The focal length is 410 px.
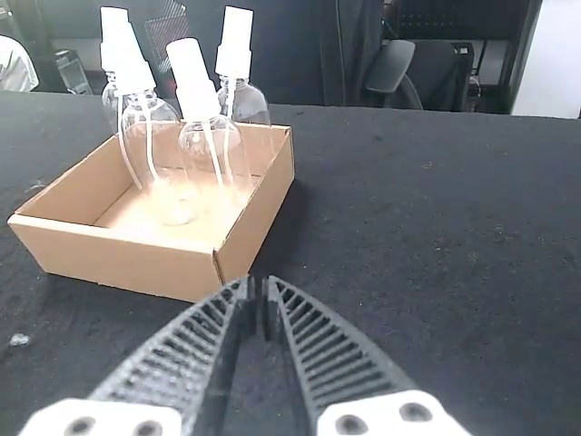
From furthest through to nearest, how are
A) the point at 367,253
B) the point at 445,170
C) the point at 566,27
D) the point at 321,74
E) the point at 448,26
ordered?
the point at 448,26
the point at 566,27
the point at 321,74
the point at 445,170
the point at 367,253

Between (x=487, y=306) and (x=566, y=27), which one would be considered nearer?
(x=487, y=306)

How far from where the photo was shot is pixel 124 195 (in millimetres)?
363

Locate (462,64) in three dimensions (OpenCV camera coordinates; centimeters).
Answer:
(55.1, -45.9, 128.2)

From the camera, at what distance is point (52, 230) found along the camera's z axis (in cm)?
26.2

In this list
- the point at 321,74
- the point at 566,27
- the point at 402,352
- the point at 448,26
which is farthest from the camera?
the point at 448,26

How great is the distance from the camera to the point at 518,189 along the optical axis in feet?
0.999

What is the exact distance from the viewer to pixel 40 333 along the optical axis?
26.0cm

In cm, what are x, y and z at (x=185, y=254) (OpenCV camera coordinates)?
(-5.7, 2.4, 23.6)

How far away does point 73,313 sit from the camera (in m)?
0.270

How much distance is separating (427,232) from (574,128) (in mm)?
185

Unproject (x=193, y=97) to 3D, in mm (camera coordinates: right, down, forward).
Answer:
(-55, -69, 248)

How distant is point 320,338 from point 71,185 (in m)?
0.279

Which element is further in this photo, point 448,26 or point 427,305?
point 448,26

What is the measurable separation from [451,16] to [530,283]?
1.728m

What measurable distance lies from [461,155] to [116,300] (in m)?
0.288

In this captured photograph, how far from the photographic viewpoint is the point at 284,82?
71.4 cm

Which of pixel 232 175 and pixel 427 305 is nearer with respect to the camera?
pixel 427 305

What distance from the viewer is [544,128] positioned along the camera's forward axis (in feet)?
1.175

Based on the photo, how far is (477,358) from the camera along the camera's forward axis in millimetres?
215

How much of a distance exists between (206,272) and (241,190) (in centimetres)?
7.5

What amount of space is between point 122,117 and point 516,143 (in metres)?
0.314

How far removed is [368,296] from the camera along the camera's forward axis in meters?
0.251
